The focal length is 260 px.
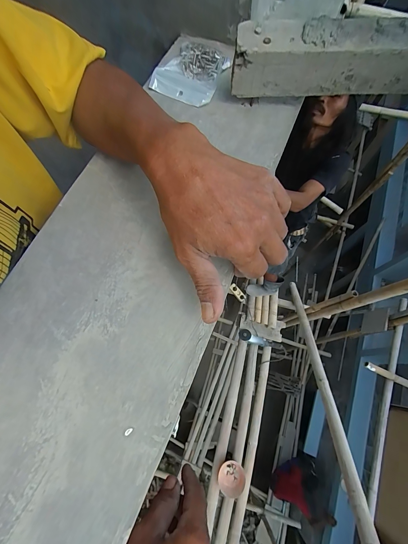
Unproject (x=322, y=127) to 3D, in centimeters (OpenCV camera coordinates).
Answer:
(46.0, -55.9, 100.0)

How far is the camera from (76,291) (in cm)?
24.5

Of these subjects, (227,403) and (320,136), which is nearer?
(320,136)

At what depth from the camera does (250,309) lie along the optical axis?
2291 mm

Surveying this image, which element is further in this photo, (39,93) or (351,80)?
(351,80)

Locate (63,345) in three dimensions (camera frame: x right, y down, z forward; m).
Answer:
(-0.124, 0.064, 0.227)

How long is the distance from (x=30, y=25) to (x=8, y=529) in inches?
15.68

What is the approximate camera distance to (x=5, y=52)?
20.5 centimetres

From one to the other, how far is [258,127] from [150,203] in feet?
0.561

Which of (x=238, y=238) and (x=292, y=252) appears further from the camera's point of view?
(x=292, y=252)

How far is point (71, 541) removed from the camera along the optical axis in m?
0.179

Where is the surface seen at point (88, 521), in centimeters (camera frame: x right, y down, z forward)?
(-8.2, 17.8, 18.4)

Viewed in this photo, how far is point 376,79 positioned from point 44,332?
1.424ft

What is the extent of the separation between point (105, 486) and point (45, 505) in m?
0.044

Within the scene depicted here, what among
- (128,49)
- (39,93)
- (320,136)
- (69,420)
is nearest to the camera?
(69,420)

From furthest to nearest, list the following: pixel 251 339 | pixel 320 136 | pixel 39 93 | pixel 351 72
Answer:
pixel 251 339 > pixel 320 136 > pixel 351 72 > pixel 39 93

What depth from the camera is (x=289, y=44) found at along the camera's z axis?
0.266 meters

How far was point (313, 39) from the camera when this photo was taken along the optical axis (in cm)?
26.2

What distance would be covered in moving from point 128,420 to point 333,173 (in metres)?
1.056

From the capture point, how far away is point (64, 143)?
0.298 m

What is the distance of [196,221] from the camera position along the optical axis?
0.184 meters

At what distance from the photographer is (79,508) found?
0.613 feet

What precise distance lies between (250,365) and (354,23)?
218.7 centimetres
